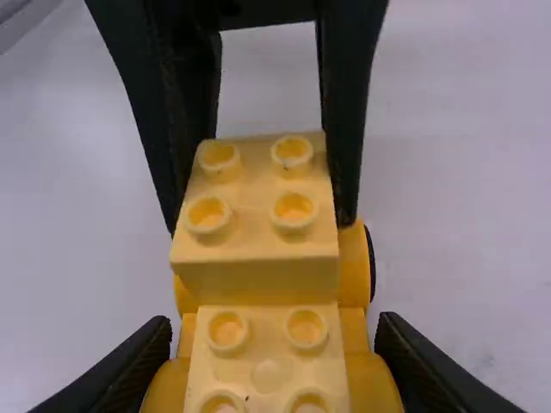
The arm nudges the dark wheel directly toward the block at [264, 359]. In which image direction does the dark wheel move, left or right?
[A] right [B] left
[B]
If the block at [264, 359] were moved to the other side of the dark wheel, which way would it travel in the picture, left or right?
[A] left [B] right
[B]
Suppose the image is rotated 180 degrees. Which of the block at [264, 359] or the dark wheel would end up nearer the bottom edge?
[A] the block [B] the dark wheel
[B]
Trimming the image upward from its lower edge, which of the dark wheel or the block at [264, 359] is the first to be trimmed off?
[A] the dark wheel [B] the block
[B]
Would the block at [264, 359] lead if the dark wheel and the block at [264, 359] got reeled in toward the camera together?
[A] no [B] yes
[B]
